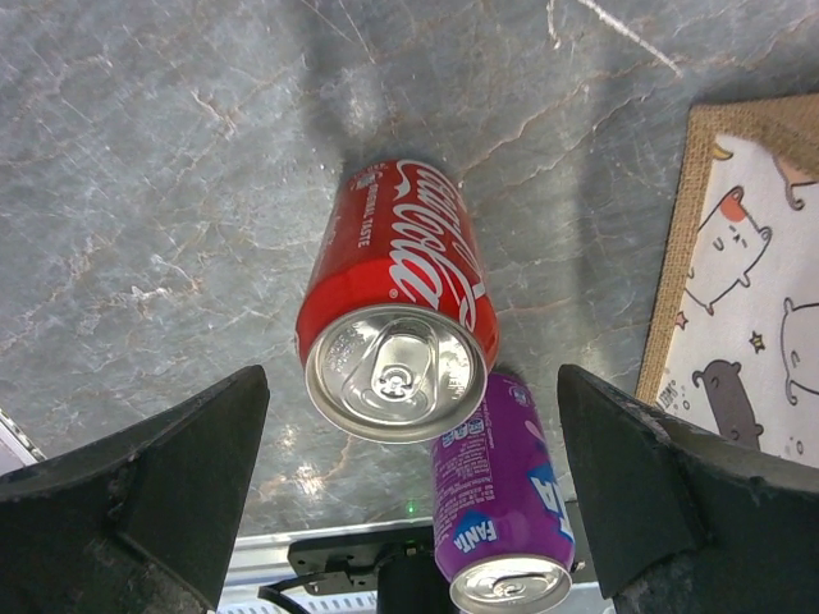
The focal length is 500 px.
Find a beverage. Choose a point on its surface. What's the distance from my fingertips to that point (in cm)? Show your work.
Where the fingertips would meet: at (409, 370), depth ≈ 14.9 cm
Beverage: at (504, 540), depth ≈ 20.9 cm
Forward = object depth - fingertip depth = 20.9 - 14.9 = 6.0 cm
Right of the fingertips ≈ 3.9 cm
Down from the fingertips ≈ 8.0 cm
Straight-line distance = sqrt(forward^2 + right^2 + down^2) = sqrt(6.0^2 + 3.9^2 + 8.0^2) = 10.7 cm
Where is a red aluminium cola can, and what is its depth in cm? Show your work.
Position in the image: (397, 322)
Edges: (295, 330), (482, 280)
Span in the image = sqrt((482 - 295)^2 + (330 - 280)^2) = 194 px
True span ≈ 5.9 cm
Distance = focal length * true span / span in the image = 500 * 5.9 / 194 = 15.2 cm
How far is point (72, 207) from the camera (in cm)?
23.6
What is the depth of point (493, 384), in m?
0.28
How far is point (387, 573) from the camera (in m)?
0.37
